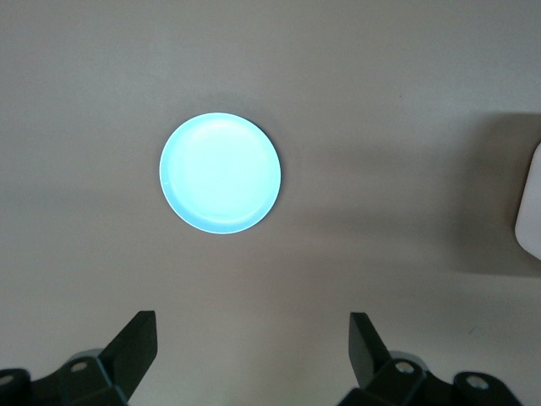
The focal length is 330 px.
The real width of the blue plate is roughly 18.3 cm.
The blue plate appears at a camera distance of 50.9 cm.
